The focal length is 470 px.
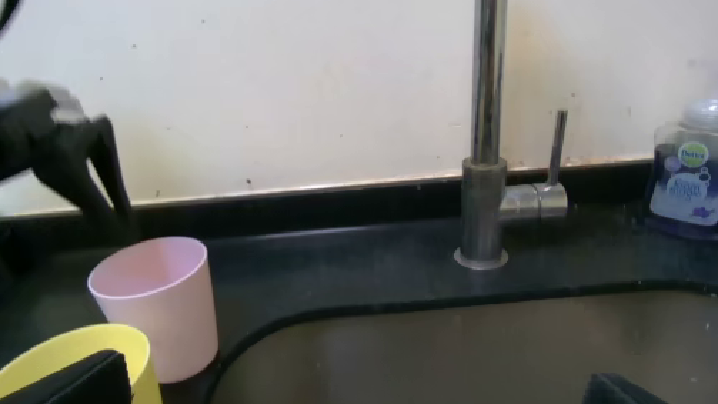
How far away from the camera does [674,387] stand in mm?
305

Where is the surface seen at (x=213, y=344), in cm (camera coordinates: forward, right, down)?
(33.7, -10.7, 10.5)

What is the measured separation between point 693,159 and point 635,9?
15.2cm

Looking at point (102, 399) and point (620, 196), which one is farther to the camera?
point (620, 196)

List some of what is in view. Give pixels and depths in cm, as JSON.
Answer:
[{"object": "pink cup", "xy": [157, 304], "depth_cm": 28.9}, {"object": "faucet", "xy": [484, 176], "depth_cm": 38.4}, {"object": "soap bottle", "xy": [704, 169], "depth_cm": 41.5}]

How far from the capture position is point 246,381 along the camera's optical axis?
1.093ft

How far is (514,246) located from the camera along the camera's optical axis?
0.449 meters

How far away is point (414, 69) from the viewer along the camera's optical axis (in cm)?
46.2

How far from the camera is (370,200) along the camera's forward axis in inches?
19.61

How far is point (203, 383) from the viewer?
0.316 m

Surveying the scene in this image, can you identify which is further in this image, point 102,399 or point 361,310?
point 361,310

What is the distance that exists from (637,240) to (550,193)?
11.5cm

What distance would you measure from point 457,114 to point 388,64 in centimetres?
8.6

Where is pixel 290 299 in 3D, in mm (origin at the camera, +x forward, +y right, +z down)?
(401, -59, 84)

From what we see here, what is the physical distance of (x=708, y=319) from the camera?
364mm

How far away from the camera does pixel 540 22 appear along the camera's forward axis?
45.1 cm

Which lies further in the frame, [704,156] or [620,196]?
[620,196]

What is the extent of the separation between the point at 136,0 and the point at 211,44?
0.076 meters
